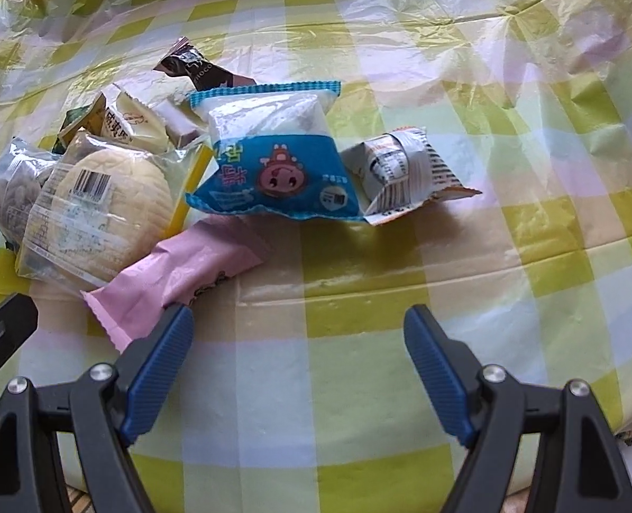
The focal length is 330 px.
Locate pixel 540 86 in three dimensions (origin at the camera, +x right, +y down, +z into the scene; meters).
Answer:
(0.192, -0.135, 0.196)

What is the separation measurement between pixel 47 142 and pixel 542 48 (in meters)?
0.457

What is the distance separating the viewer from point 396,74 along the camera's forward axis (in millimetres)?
207

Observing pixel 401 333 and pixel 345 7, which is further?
pixel 345 7

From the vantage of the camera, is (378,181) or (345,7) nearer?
(378,181)

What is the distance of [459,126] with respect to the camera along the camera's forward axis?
0.184 metres

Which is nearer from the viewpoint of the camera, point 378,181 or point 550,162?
point 378,181

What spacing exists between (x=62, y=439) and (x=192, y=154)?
0.164 metres

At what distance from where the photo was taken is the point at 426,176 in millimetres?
140

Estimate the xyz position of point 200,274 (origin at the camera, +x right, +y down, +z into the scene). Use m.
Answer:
(-0.046, 0.008, 0.126)

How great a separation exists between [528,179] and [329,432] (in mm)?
177

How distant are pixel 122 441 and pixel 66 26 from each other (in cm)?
53.8

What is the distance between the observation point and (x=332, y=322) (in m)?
0.137

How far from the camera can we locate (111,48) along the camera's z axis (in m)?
0.260

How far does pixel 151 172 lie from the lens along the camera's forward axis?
0.406 ft

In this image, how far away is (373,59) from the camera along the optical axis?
0.709ft

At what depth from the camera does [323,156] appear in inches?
5.23

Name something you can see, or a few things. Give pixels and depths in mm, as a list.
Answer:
- pink wrapper [183,278]: 121 mm
- small white packet [405,171]: 137 mm
- blue cartoon packet [273,158]: 125 mm
